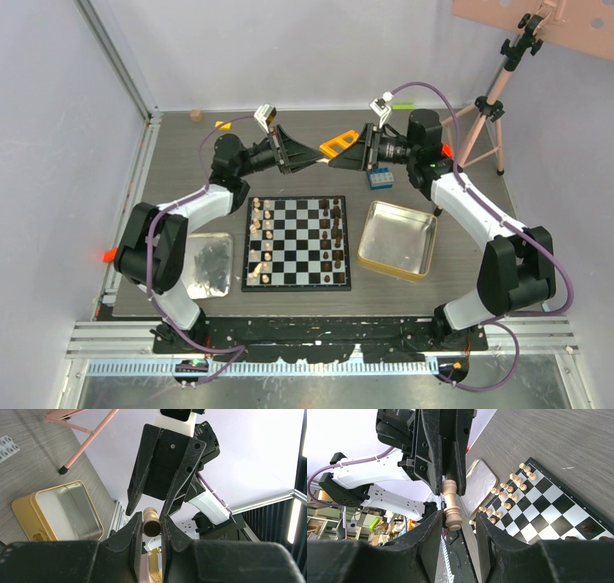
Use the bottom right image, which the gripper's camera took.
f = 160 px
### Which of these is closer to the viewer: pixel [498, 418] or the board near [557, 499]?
The board near [557, 499] sits closer.

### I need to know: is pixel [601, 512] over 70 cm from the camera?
no

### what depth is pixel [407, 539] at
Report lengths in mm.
Estimated at 79 mm.

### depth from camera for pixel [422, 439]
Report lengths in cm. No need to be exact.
The depth is 19 cm.

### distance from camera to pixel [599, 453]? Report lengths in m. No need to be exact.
Pixel [599, 453] sits about 0.31 m away.

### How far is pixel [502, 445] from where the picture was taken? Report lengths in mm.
Approximately 552 mm.

